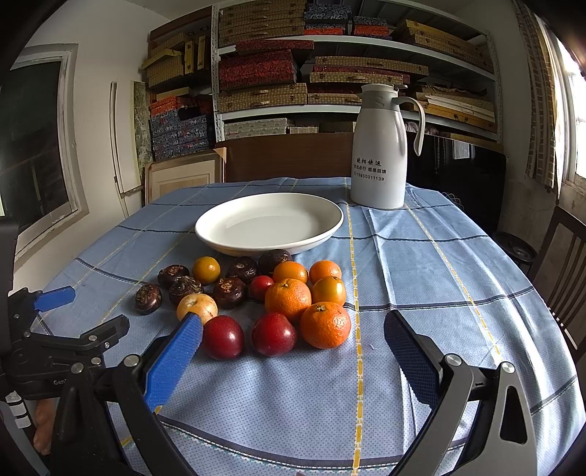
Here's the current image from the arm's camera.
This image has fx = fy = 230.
distance camera to the spot at (350, 395) (mm): 147
the spot at (317, 82) to the spot at (349, 154) straight line (mm): 469
measured depth of the spot at (451, 105) (mm): 906
the spot at (349, 154) camera range (mm): 1189
